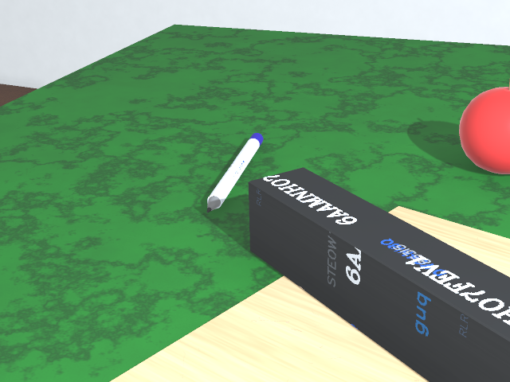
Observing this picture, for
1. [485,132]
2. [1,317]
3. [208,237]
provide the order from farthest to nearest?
[485,132], [208,237], [1,317]

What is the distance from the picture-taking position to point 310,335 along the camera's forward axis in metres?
0.430

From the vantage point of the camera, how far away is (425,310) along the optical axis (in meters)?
0.381

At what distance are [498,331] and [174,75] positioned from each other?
610 mm

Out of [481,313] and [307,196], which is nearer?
[481,313]

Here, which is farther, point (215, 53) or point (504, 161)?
point (215, 53)

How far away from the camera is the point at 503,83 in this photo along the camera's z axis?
84.4cm

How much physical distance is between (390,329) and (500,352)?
2.83 inches

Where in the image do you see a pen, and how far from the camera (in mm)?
(233, 173), 612 mm

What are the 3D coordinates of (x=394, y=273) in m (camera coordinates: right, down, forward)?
(0.066, 0.039, 0.394)

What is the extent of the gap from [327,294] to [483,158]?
0.705 feet

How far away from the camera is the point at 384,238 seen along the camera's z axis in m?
0.424

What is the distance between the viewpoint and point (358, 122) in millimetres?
741

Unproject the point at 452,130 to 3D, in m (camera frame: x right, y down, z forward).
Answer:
(0.168, -0.051, 0.715)

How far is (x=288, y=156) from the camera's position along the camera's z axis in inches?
26.28

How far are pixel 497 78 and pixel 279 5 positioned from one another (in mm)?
2130

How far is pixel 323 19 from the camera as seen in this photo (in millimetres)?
2863

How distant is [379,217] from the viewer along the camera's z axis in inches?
17.59
